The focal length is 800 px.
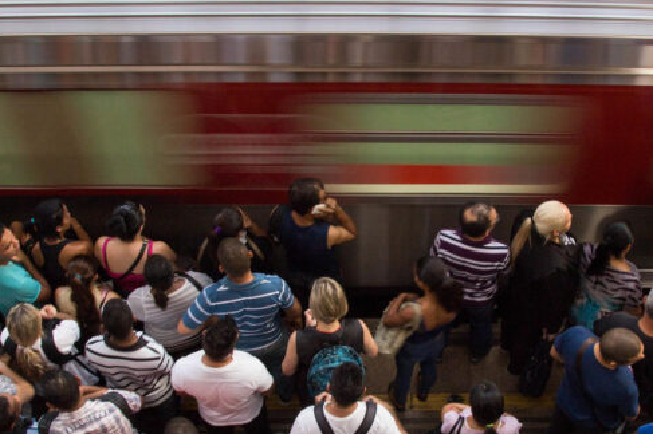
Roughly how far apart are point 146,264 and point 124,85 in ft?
3.31

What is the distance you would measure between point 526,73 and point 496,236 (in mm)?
1304

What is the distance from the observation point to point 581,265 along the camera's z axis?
15.2 ft

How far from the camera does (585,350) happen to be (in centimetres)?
390

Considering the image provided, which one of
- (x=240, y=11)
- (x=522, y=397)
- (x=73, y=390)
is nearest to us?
(x=73, y=390)

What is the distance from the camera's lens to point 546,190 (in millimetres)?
4847

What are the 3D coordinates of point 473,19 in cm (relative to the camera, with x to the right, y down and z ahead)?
(78, -104, 420)

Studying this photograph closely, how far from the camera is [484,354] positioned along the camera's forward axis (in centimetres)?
537

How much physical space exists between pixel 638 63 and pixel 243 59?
6.93ft

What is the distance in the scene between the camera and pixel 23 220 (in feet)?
17.3

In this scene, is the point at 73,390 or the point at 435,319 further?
the point at 435,319

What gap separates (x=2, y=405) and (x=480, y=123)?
2850 mm

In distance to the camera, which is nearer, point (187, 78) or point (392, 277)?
point (187, 78)

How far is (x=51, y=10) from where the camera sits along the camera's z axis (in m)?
4.36

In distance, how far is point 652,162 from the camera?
15.5ft

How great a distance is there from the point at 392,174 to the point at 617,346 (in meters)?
1.75

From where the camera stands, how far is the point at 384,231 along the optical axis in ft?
17.1

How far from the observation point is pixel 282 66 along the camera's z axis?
169 inches

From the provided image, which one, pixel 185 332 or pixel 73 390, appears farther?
pixel 185 332

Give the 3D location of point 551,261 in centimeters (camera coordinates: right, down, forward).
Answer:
(126, 25, 436)

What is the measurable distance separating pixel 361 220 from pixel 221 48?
4.82 ft

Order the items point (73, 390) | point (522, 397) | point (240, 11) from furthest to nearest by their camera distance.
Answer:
point (522, 397), point (240, 11), point (73, 390)

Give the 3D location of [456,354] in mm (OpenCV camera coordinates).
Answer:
(927, 975, 5583)
